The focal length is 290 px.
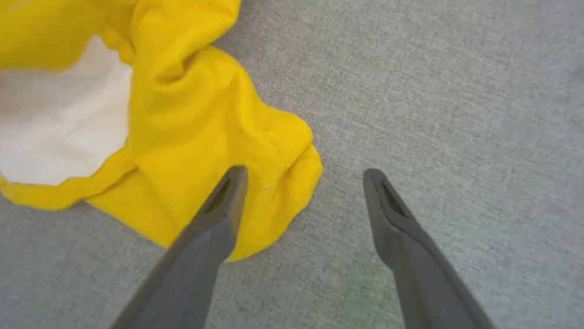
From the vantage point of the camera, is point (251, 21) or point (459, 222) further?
point (251, 21)

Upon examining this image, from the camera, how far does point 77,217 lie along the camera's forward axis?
4.61 inches

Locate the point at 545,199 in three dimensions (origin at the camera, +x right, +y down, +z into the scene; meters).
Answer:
(0.099, 0.014, 0.112)

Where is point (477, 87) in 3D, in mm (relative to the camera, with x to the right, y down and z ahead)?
(78, -32, 121)

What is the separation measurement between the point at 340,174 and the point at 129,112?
3.36 inches

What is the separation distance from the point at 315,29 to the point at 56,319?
0.514 ft

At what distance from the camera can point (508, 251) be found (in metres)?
0.11

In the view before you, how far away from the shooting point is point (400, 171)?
116 mm

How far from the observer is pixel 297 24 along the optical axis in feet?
0.43

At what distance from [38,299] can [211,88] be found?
4.12 inches

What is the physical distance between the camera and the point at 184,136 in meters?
0.11

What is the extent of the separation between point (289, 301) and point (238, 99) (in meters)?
0.08

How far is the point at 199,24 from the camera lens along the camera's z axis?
111mm

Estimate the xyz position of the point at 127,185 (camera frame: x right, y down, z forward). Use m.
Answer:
(-0.068, 0.008, 0.121)

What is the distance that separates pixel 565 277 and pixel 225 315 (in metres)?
0.13

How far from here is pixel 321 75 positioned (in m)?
0.13

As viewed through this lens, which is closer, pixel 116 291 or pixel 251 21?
pixel 116 291

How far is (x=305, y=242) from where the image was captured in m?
0.11

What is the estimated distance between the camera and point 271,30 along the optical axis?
0.13 m

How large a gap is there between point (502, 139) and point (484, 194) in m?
0.03
